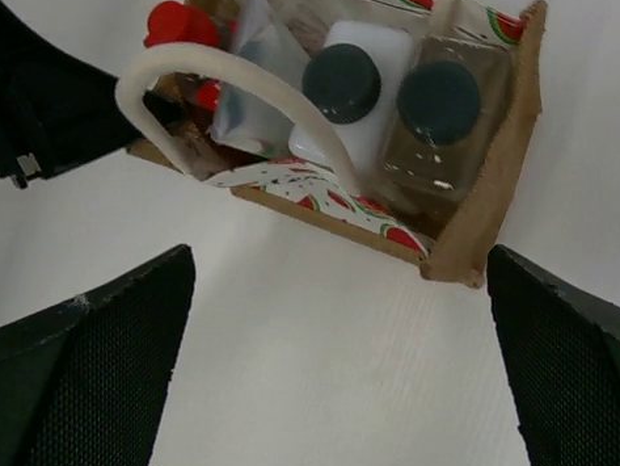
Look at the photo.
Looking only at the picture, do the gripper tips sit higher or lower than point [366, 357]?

Higher

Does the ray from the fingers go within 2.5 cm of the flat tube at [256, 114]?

No

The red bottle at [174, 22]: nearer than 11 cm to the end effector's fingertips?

No

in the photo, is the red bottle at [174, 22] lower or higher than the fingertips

Higher

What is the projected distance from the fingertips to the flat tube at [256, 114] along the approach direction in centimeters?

10.0

